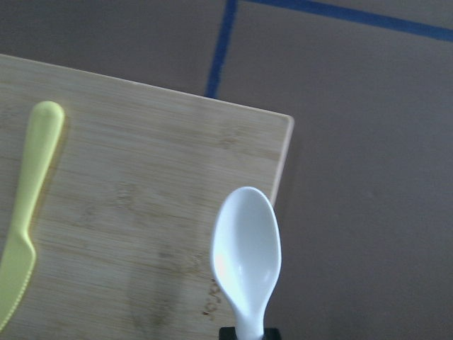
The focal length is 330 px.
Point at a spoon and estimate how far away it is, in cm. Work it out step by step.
Pixel: (245, 251)
Opposite edges: (211, 263), (280, 263)
Size in the image = 280 − 211 = 69 px
True size ≈ 3.3 cm
Distance = focal length × true size / size in the image = 330 × 3.3 / 69 = 15.8 cm
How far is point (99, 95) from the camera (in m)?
0.259
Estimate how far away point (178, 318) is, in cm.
24.7
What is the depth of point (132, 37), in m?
0.271
